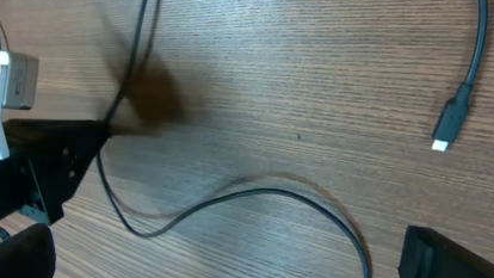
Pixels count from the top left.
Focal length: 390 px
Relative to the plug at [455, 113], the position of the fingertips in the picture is lower.
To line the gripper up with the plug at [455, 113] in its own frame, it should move 120 mm right and 22 mm down.
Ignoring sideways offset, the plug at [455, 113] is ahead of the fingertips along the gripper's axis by 118 mm.
